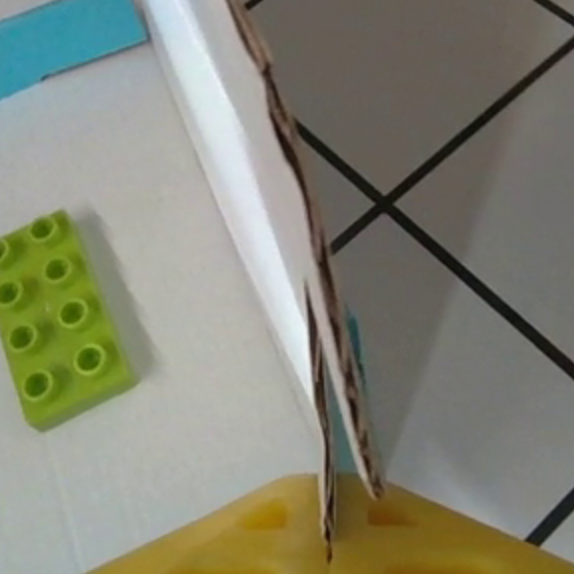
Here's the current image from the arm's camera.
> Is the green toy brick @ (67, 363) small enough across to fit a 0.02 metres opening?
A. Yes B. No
B. No
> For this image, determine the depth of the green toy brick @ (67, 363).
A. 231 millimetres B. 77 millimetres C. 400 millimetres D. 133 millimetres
A. 231 millimetres
